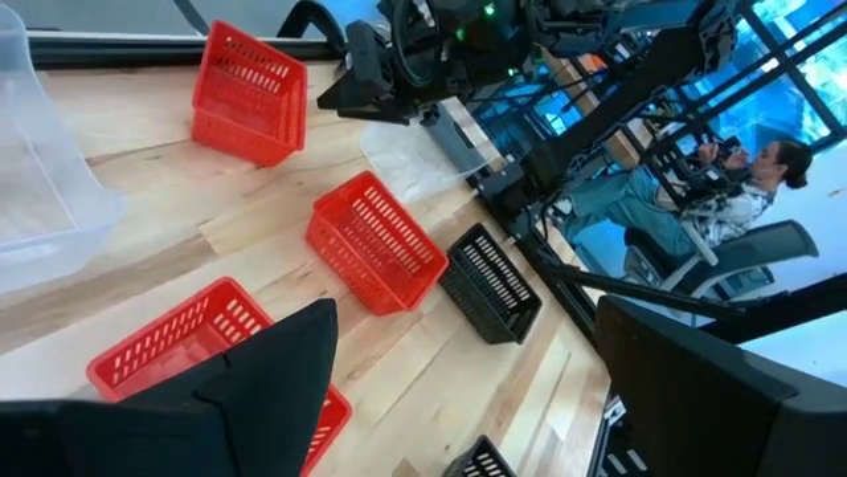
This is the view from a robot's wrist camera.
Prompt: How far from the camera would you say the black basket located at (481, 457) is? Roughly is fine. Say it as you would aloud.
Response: seventeen inches

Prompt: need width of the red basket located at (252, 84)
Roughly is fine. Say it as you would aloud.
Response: five inches

